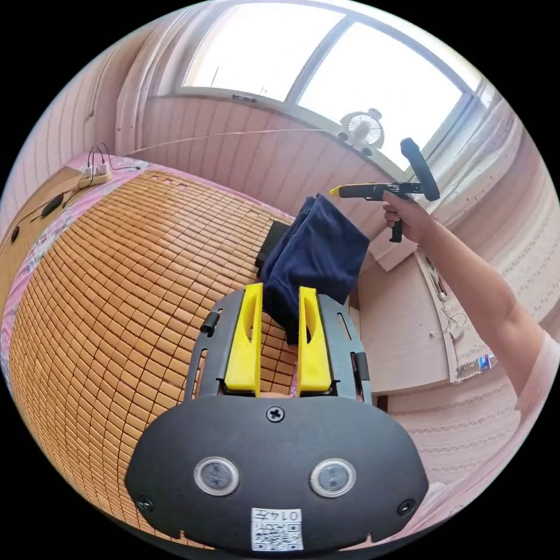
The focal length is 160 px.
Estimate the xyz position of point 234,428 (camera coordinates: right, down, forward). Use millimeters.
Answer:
(-16, 46, 39)

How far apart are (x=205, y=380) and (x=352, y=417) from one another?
59 mm

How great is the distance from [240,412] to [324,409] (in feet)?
0.094

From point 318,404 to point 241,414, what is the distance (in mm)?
27

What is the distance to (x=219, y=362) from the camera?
0.066 meters

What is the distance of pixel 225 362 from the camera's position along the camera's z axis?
0.066 meters

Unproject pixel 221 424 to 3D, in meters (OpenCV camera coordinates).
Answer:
(-0.020, 0.046, 0.040)

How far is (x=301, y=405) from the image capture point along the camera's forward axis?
0.155ft

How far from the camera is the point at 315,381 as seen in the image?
0.201ft

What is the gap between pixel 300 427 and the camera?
0.134ft

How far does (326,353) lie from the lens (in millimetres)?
73

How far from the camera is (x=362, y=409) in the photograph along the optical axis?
44mm

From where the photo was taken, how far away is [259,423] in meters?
0.042

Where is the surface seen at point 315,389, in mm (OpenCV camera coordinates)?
(14, 43, 60)

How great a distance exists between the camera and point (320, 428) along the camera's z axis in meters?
0.040
